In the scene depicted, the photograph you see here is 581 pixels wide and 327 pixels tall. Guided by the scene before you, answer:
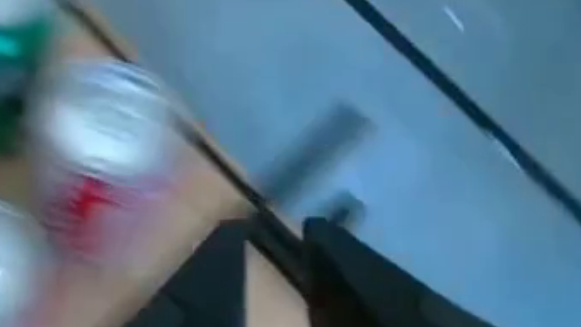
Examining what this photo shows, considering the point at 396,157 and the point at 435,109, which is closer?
the point at 396,157

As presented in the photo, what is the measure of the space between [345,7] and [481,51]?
513mm

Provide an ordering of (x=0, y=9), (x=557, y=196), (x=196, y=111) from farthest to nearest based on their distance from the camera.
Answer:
1. (x=557, y=196)
2. (x=196, y=111)
3. (x=0, y=9)

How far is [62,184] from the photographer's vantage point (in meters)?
0.214

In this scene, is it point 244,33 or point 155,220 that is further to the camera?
point 244,33

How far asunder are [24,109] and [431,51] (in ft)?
5.545

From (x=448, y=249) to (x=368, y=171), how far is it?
296mm

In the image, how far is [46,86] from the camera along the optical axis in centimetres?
26.9

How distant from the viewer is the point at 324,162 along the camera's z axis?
4.839 ft

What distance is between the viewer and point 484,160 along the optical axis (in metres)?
1.733

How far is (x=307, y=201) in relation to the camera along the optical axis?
140.5cm

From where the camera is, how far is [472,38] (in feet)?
6.346

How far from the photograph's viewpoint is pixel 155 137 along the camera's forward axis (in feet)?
0.724

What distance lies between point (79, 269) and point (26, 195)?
0.175 ft

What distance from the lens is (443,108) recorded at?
1.746 meters

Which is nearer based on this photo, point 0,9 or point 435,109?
point 0,9

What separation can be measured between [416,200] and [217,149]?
4.048ft

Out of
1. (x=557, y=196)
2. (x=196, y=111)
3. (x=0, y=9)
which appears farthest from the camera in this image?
(x=557, y=196)

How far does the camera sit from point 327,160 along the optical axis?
1480mm

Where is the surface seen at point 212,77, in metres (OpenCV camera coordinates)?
(-0.206, -0.223, 1.416)

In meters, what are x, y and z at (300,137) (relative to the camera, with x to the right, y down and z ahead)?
(0.022, -0.070, 1.469)

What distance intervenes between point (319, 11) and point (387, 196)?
23.37 inches

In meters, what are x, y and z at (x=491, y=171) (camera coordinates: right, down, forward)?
(0.585, 0.021, 1.724)
